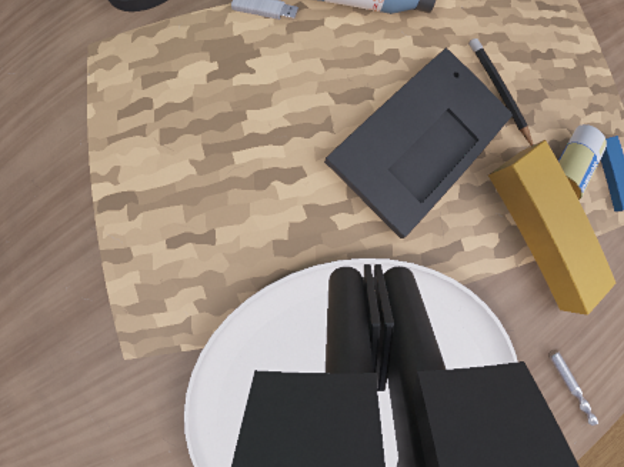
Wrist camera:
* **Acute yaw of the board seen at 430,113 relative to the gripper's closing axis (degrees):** 46
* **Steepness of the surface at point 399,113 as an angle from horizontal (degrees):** 0
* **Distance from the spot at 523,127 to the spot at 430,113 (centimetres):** 9
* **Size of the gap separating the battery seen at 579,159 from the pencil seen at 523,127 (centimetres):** 2
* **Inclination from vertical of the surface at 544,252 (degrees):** 0
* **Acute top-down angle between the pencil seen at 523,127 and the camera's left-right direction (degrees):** 64
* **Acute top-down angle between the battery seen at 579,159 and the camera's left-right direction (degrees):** 49
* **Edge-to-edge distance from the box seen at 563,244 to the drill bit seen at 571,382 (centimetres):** 3
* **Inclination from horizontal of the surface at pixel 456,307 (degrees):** 21
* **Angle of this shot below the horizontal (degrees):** 86
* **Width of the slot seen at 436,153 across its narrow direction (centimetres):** 3
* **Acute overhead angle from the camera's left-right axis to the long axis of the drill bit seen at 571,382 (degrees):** 52
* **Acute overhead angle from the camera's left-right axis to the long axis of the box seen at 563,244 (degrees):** 58
